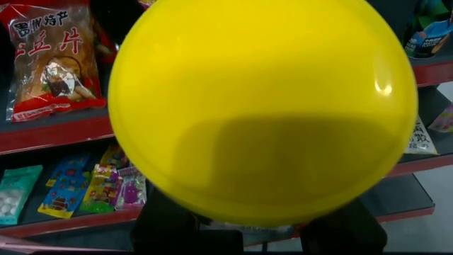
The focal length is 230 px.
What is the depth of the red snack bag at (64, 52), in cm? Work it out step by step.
Actual span ≈ 14.2 cm
Opposite edges: (15, 61), (93, 47)
Span in the image = √((93 − 15)² + (61 − 47)²) = 79 px
Depth = focal length × actual span / span in the image = 230 × 14.2 / 79 = 41.3 cm
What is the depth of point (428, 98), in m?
0.822
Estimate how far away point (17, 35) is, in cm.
43.3
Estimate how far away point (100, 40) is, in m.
0.505
